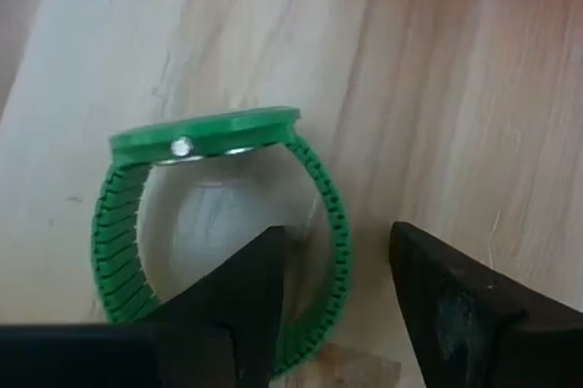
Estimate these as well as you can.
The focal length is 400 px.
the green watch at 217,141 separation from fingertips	4.9cm.
